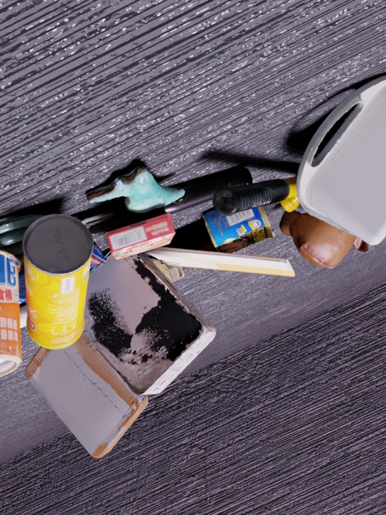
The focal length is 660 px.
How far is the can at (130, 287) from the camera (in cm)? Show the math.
Opposite edges: (88, 291), (165, 291)
Actual size ~ 11.8 cm
Size in pixels = 165 - 88 = 77 px
Distance = focal length * actual size / size in pixels = 660 * 11.8 / 77 = 101.1 cm
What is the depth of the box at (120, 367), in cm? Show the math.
Opposite edges: (173, 283), (53, 410)
Actual size ~ 24.2 cm
Size in pixels = sqrt((173 - 53)**2 + (410 - 283)**2) = 175 px
Distance = focal length * actual size / size in pixels = 660 * 24.2 / 175 = 91.3 cm
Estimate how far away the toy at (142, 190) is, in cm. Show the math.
Opposite edges: (87, 196), (185, 192)
Actual size ~ 10.5 cm
Size in pixels = sqrt((185 - 87)**2 + (196 - 192)**2) = 98 px
Distance = focal length * actual size / size in pixels = 660 * 10.5 / 98 = 70.7 cm
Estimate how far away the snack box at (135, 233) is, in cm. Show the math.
Opposite edges: (109, 247), (174, 226)
Actual size ~ 8.2 cm
Size in pixels = sqrt((174 - 109)**2 + (247 - 226)**2) = 68 px
Distance = focal length * actual size / size in pixels = 660 * 8.2 / 68 = 79.6 cm
